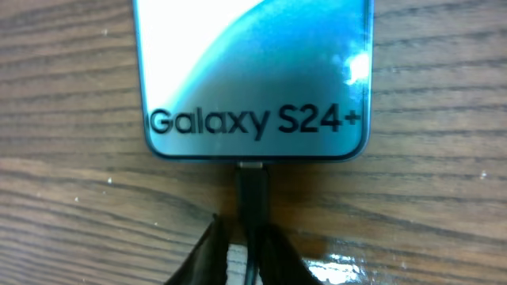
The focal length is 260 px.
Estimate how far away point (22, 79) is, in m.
0.11
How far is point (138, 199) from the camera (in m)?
0.11
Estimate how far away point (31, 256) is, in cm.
12.0
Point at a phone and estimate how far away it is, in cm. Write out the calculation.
Location: (256, 64)
Opposite edges: (140, 81), (371, 81)
Apparent size = 371 - 140 = 231 px
Real size ≈ 7.6 cm
Distance = focal length · real size / apparent size = 260 · 7.6 / 231 = 8.6 cm
